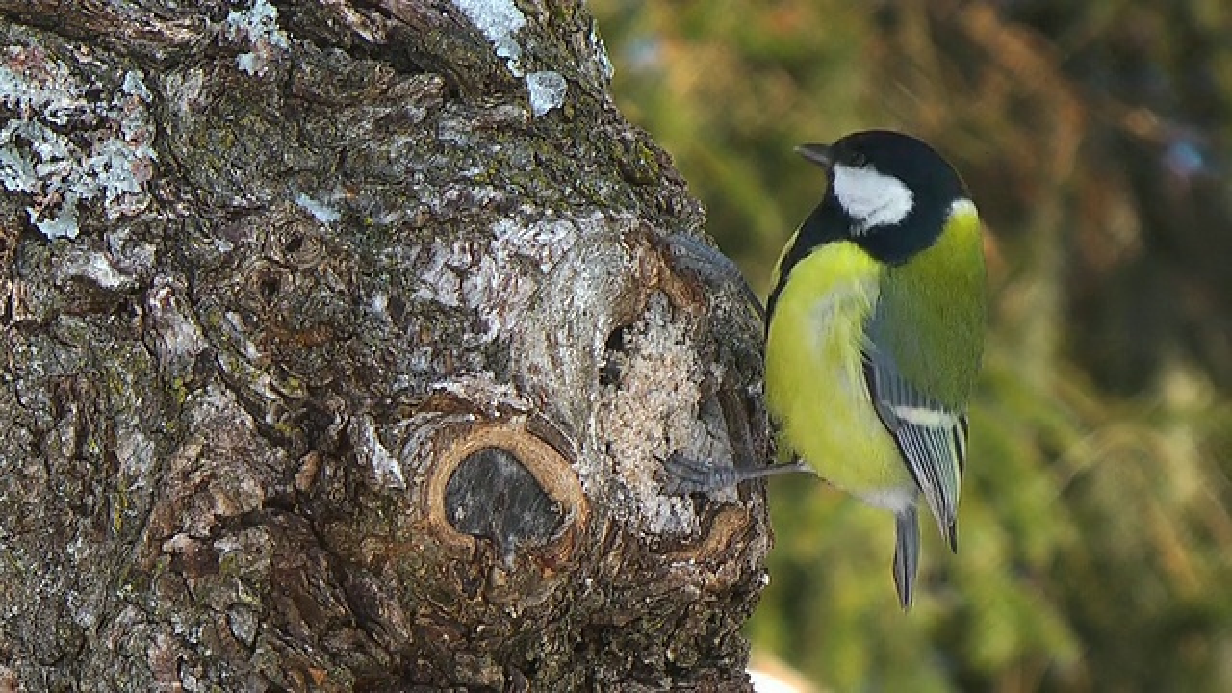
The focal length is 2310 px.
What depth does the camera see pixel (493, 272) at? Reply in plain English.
Roughly 43.8 cm.

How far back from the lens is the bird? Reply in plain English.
55.1 cm.

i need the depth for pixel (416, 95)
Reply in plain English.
Close to 45.4 cm.

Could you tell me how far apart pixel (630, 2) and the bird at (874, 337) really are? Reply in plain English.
roughly 15.8 cm

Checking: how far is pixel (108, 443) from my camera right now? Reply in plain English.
Looks like 42.0 cm.

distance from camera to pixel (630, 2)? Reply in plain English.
About 66.1 cm.

